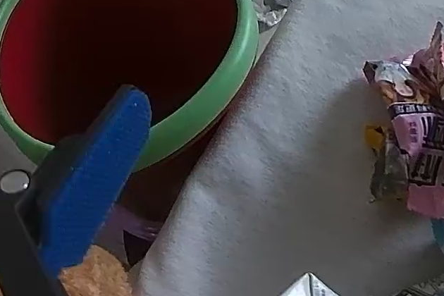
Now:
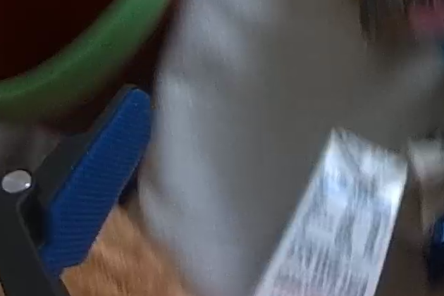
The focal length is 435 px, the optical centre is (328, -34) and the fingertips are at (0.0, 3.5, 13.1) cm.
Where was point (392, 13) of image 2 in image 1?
[397, 184]
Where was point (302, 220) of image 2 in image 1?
out of view
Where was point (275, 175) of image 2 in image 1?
[259, 290]
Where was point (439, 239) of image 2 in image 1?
out of view
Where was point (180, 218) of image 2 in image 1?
[169, 292]
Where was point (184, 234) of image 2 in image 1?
out of view
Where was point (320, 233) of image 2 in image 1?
out of view
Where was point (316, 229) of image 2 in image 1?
out of view
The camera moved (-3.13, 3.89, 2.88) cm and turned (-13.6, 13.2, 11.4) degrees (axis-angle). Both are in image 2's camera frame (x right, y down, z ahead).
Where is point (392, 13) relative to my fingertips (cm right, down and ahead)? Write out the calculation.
Match in image 1: (397, 184)
Lens distortion: too large to triangulate
Estimated depth ~ 23.1 cm
Right of the camera = (x - centre x) * depth / focal length = (392 - 328) * 23.1 / 435 = 3.4 cm
Down from the camera = (y - centre y) * depth / focal length = (13 - (-34)) * 23.1 / 435 = 2.5 cm
Offset = (right, down, depth) - fingertips = (3.4, 2.5, 23.1) - (0.0, 3.5, 13.1) = (3.4, -1.0, 10.0) cm
Between the fingers? no
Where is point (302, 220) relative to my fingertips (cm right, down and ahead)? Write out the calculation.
Match in image 1: out of view, so can't triangulate
Estimated depth ~ 14.7 cm
Right of the camera ~ -1.0 cm
Down from the camera ~ 9.8 cm
Offset = (right, down, depth) - fingertips = (-1.0, 9.8, 14.7) - (0.0, 3.5, 13.1) = (-1.0, 6.3, 1.6) cm
Between the fingers? no
